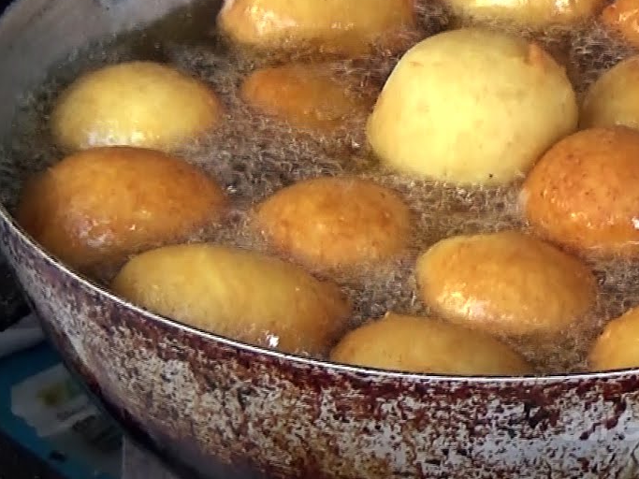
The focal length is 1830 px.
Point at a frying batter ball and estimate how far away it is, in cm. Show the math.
Location: (238, 297)
Edges: (118, 273), (345, 321)
Size in the image = sqrt((345 - 118)^2 + (321 - 273)^2) = 232 px
Actual size ≈ 6.9 cm
Distance from the camera = focal length * actual size / size in the image = 1830 * 6.9 / 232 = 54.4 cm
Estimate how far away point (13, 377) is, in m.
0.660
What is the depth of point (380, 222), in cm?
57.6
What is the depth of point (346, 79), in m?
0.651
